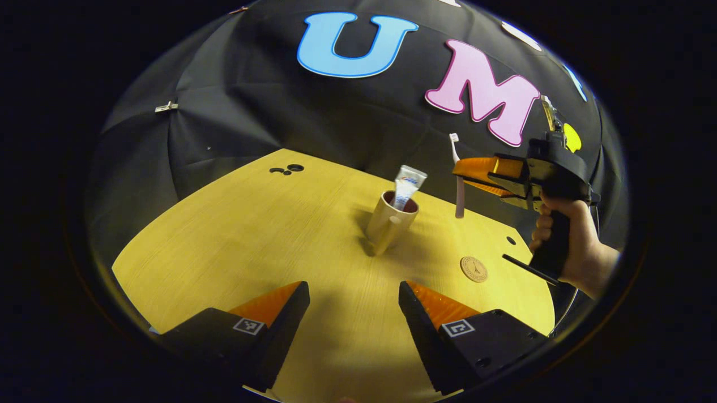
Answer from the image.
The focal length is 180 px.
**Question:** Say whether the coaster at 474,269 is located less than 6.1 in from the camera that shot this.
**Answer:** no

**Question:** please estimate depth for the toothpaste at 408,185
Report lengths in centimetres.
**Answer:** 30.5 cm

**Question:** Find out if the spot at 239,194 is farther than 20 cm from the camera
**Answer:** yes

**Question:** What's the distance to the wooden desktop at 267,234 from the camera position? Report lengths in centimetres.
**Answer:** 28.6 cm

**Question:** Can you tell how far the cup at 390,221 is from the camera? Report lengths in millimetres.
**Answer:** 271 mm

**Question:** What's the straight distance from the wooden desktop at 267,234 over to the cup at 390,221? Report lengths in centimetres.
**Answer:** 21.3 cm

